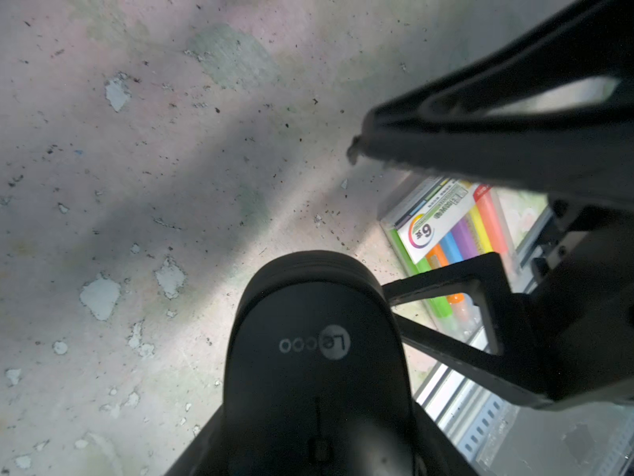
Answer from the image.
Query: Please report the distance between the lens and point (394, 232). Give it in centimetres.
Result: 19.6 cm
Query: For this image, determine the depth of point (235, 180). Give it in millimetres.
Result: 165 mm
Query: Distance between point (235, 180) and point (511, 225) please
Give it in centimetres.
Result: 26.3 cm
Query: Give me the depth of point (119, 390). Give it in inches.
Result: 6.0 in
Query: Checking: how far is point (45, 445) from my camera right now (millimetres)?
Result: 143 mm
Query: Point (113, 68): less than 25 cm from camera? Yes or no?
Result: yes
